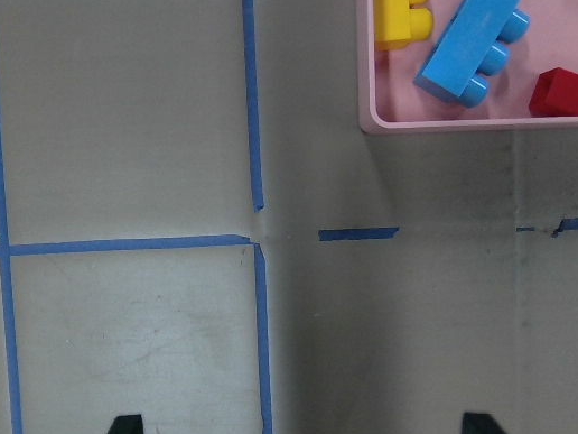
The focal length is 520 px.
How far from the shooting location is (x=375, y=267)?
48.4cm

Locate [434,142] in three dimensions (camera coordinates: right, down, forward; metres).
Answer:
(0.132, -0.067, 0.482)

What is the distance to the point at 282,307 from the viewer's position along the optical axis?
482 millimetres

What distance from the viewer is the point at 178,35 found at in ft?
1.549

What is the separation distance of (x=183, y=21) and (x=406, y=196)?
0.257m

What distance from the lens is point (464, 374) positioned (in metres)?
0.489

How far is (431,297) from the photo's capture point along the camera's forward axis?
48.6 cm

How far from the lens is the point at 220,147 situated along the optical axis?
47.6 cm

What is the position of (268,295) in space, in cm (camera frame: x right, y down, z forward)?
(-1.9, 7.3, 48.2)

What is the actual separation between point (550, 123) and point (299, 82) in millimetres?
208

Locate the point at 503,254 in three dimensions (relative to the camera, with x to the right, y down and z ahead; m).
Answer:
(0.197, 0.034, 0.487)

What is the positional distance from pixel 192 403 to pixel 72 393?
0.375 feet

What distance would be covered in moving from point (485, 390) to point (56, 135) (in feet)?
1.522

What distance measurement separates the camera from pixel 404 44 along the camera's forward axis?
458 mm

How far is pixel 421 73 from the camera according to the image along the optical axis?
1.464ft

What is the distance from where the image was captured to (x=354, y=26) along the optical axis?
477 millimetres

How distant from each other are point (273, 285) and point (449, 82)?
0.233 metres

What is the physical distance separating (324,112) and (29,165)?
0.904 feet
